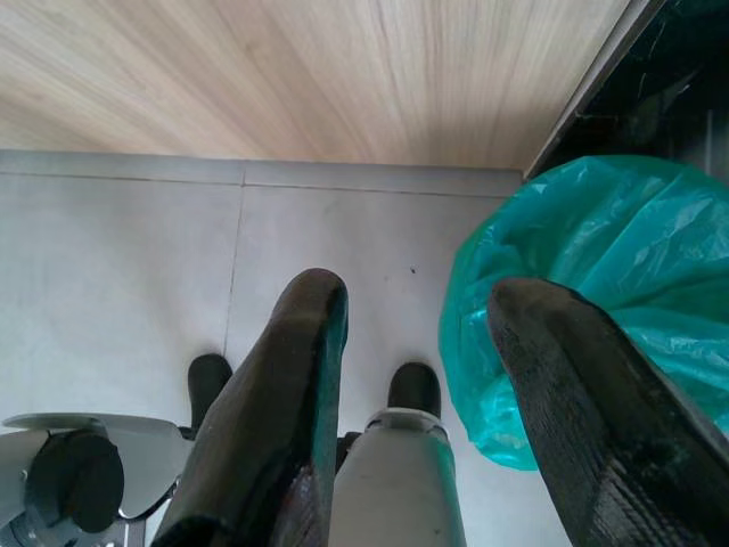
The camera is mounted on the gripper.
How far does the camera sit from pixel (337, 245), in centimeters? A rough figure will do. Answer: 68cm from the camera.
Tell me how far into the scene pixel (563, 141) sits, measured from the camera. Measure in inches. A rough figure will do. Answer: Depth: 18in.
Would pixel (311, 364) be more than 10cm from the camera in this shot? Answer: No
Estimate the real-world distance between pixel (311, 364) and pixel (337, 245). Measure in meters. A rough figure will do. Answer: Best guess: 0.62m.
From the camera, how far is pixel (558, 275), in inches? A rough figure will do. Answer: Its depth is about 15in.
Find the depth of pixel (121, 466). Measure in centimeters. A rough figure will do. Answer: 35cm or so.
